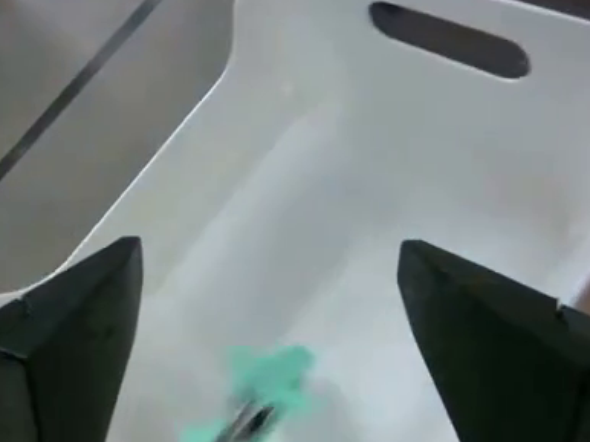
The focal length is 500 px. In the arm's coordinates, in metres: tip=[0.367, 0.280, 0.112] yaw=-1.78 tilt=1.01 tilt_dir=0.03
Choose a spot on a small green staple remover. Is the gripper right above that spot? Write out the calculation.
Small green staple remover: at (257, 387)
Going straight down, the gripper lands at: (350, 375)
Offset right in the image ≈ -0.035 m
Offset up in the image ≈ -0.001 m
Image right, in the arm's axes = (cos(yaw), sin(yaw)) = (cos(-1.78), sin(-1.78)) = (-0.208, -0.978)
Image up, in the arm's axes = (-sin(yaw), cos(yaw)) = (0.978, -0.208)
Move = offset right × image right + offset up × image up = -0.035 × (-0.208, -0.978) + (-0.001) × (0.978, -0.208) = (0.006, 0.034) m
New position = tip + move = (0.367, 0.280) + (0.006, 0.034) = (0.373, 0.314) m
Distance to move = √(0.006² + 0.034²) = 0.035 m
Lined up (within 0.02 m)? 0.035 ≥ 0.02, so no
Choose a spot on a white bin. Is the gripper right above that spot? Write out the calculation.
White bin: at (456, 167)
Going straight down, the gripper lands at: (350, 375)
Offset right in the image ≈ 0.054 m
Offset up in the image ≈ 0.069 m
Image right, in the arm's axes = (cos(yaw), sin(yaw)) = (cos(-1.78), sin(-1.78)) = (-0.208, -0.978)
Image up, in the arm's axes = (-sin(yaw), cos(yaw)) = (0.978, -0.208)
Move = offset right × image right + offset up × image up = 0.054 × (-0.208, -0.978) + 0.069 × (0.978, -0.208) = (0.056, -0.067) m
New position = tip + move = (0.367, 0.280) + (0.056, -0.067) = (0.423, 0.213) m
Distance to move = √(0.056² + (-0.067)²) = 0.087 m
Lined up (within 0.02 m)? 0.087 ≥ 0.02, so no
